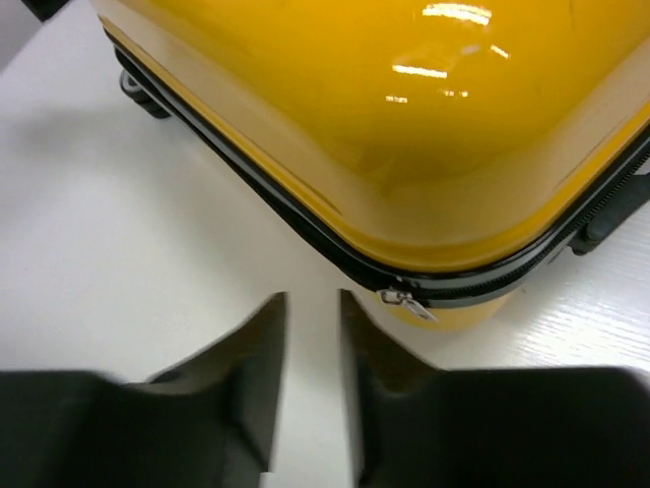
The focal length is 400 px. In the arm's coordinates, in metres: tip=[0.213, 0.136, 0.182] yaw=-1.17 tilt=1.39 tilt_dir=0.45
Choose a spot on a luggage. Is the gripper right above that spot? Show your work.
Luggage: pixel (443, 144)
Spot straight below the gripper: (377, 379)
Gap right in the image ≈ 0.051 m
Gap up in the image ≈ 0.023 m
Image right, in the arm's axes = (cos(yaw), sin(yaw)) = (cos(-1.17), sin(-1.17)) = (0.390, -0.921)
Image up, in the arm's axes = (-sin(yaw), cos(yaw)) = (0.921, 0.390)
Move = gap right · image right + gap up · image up = 0.051 · (0.390, -0.921) + 0.023 · (0.921, 0.390) = (0.041, -0.038) m
Goal = tip + move = (0.213, 0.136) + (0.041, -0.038) = (0.254, 0.098) m
Length of the move = √(0.041² + (-0.038)²) = 0.056 m
Lined up (within 0.02 m)? 0.056 ≥ 0.02, so no
